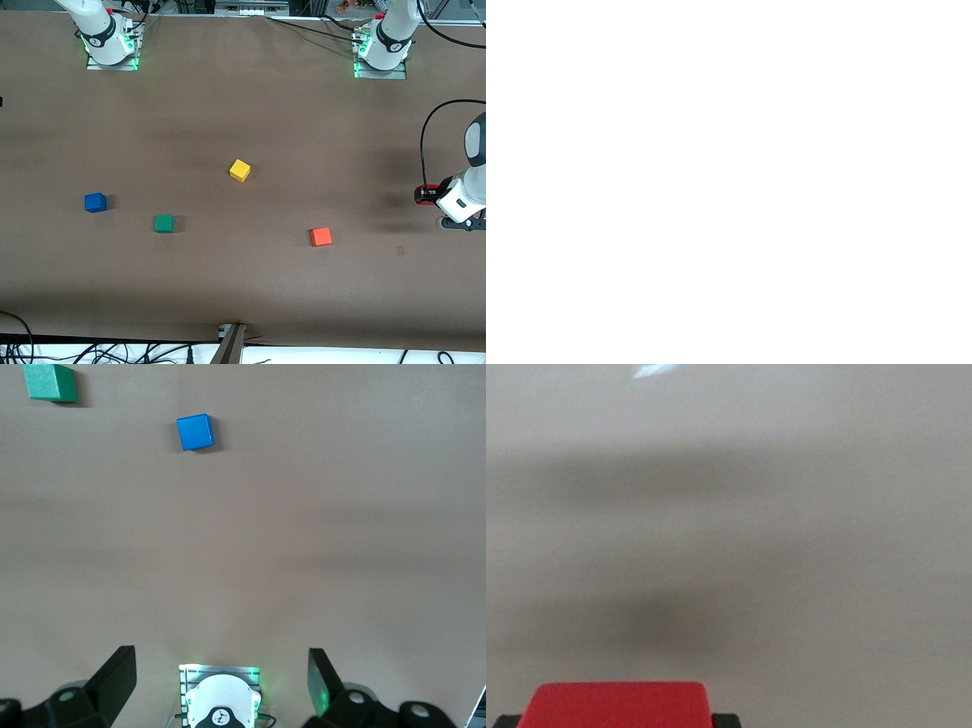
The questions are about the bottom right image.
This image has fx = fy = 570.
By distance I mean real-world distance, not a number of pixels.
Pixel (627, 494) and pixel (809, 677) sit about 152 mm from each other.
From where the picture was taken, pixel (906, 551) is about 333 mm away.
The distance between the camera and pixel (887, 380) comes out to 307 mm.
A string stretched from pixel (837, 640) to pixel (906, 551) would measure 64 mm.
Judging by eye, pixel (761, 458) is 309 mm from the camera.
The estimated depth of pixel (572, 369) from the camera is 284 mm.
